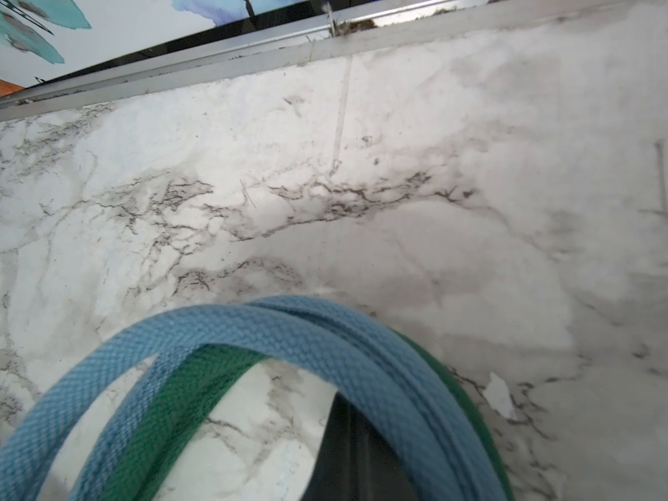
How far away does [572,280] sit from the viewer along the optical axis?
0.304 ft

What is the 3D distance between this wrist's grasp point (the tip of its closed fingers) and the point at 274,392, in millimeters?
46

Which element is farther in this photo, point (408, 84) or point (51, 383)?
point (51, 383)

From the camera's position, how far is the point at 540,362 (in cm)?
9.2

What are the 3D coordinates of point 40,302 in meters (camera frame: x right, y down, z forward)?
(-0.206, 0.034, 0.209)

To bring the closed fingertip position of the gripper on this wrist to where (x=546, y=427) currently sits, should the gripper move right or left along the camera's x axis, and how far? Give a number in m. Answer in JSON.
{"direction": "right", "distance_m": 0.063}

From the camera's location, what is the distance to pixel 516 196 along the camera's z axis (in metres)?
0.105

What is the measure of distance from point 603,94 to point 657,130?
0.021 m

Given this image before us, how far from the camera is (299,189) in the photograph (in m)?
0.143

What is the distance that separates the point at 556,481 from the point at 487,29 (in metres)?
0.166

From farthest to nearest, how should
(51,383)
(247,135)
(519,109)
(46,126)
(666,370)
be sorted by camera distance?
(46,126)
(51,383)
(247,135)
(519,109)
(666,370)

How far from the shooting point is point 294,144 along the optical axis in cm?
15.1

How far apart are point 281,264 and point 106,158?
0.579ft

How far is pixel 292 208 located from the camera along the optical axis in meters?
0.142

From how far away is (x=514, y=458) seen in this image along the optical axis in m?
0.090

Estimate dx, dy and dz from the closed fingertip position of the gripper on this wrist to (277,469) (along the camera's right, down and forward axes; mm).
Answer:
(-29, 36, 24)

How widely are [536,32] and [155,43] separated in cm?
27.3

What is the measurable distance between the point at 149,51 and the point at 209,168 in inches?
6.23

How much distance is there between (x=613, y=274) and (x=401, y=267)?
0.231ft

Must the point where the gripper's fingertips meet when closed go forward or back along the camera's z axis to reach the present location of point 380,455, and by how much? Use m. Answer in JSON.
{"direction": "back", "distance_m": 0.030}

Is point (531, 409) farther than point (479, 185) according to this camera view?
No

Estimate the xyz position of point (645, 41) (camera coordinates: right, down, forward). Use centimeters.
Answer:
(11.7, -7.3, 9.8)

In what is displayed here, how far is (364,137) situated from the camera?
135 millimetres

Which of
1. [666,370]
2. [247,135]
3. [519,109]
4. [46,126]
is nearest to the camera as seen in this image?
[666,370]

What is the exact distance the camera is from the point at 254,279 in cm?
14.2

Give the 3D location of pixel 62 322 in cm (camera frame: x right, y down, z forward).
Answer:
(-17.8, 4.4, 19.5)
